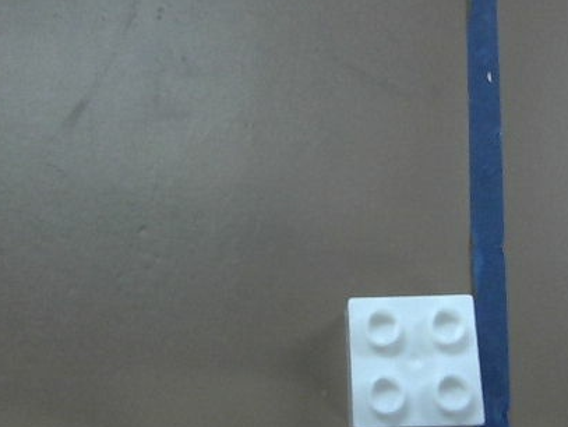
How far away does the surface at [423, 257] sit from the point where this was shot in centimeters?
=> ~18.4 centimeters
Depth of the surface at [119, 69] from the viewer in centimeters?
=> ~20.6 centimeters
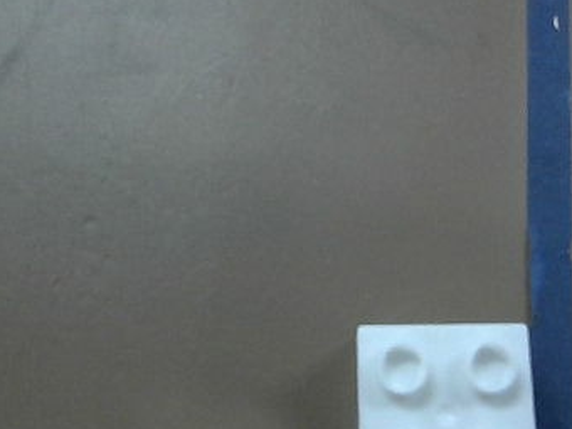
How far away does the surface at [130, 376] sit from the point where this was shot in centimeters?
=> ~16.5 centimeters
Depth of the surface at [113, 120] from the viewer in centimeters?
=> ~17.9 centimeters
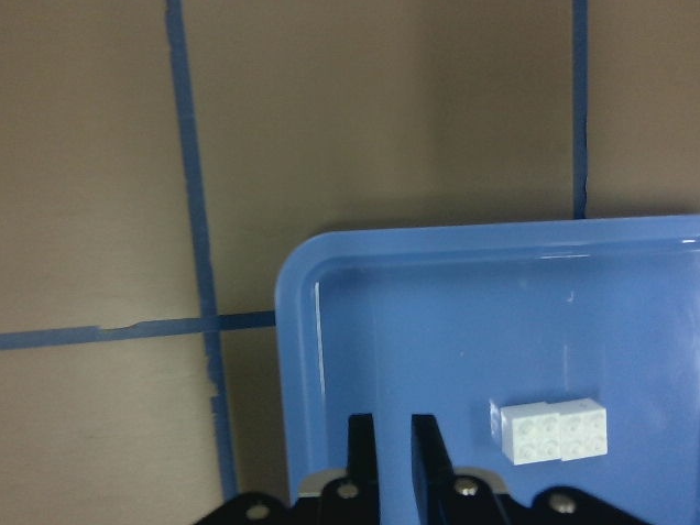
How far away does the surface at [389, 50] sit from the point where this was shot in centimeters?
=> ~30.4 centimeters
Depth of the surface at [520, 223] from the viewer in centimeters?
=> ~29.4 centimeters
